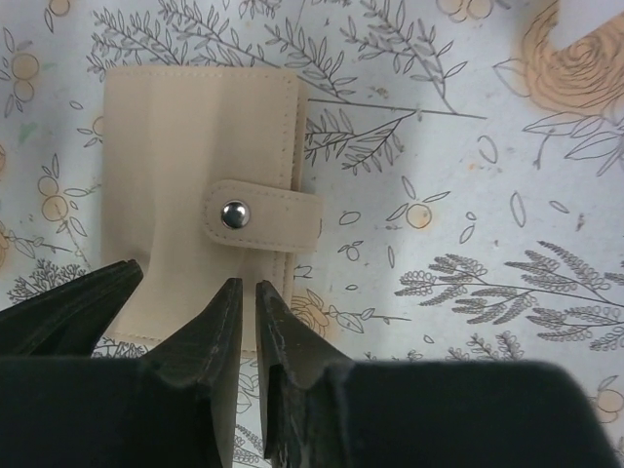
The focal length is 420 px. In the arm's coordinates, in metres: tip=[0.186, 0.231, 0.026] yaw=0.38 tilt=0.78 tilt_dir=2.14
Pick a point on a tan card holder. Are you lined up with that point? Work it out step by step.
Tan card holder: pixel (205, 124)
Spot straight below the gripper: (255, 282)
Gap right in the image ~ -0.017 m
Gap up in the image ~ 0.059 m
Image right, in the arm's axes = (cos(yaw), sin(yaw)) = (cos(0.38), sin(0.38)) = (0.929, 0.371)
Image up, in the arm's axes = (-sin(yaw), cos(yaw)) = (-0.371, 0.929)
Move = gap right * image right + gap up * image up = -0.017 * (0.929, 0.371) + 0.059 * (-0.371, 0.929) = (-0.038, 0.049) m
New position = tip + move = (0.186, 0.231) + (-0.038, 0.049) = (0.148, 0.280) m
Distance to move = sqrt((-0.038)**2 + 0.049**2) = 0.062 m
Lined up (within 0.02 m)? 0.062 >= 0.02, so no
